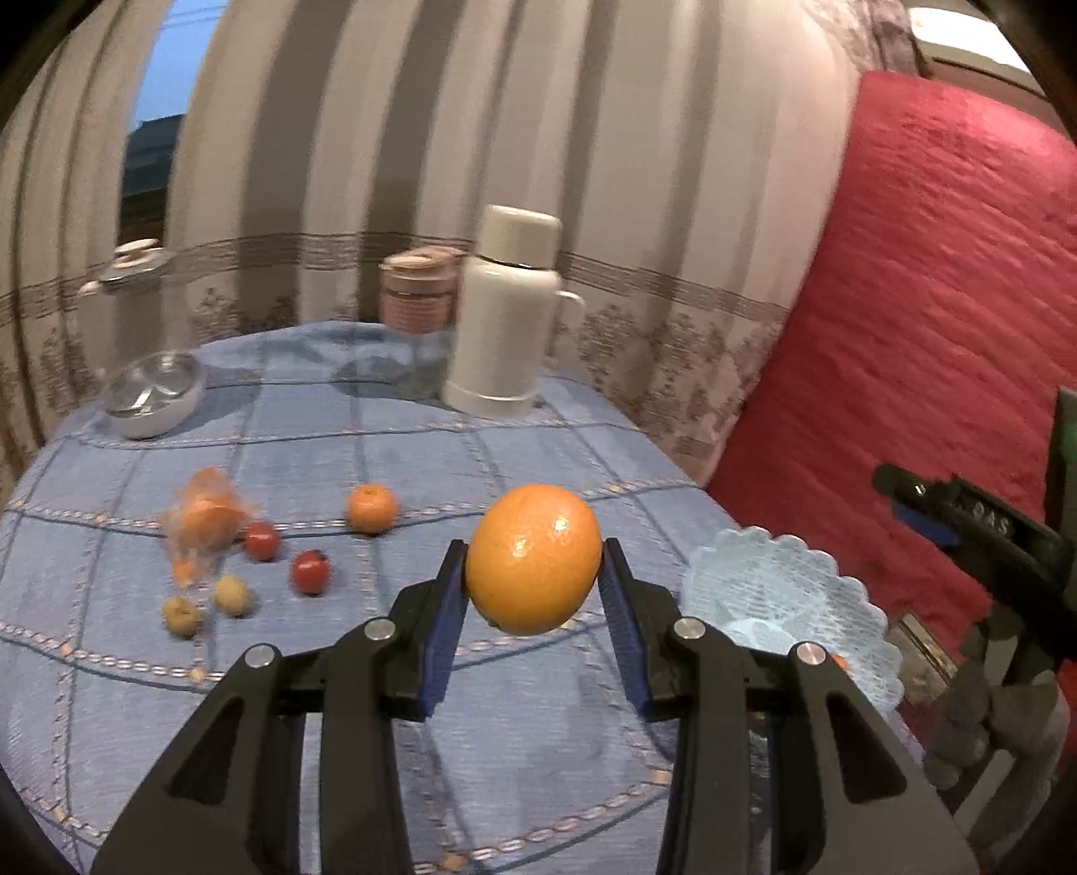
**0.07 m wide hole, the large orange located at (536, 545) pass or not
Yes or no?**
yes

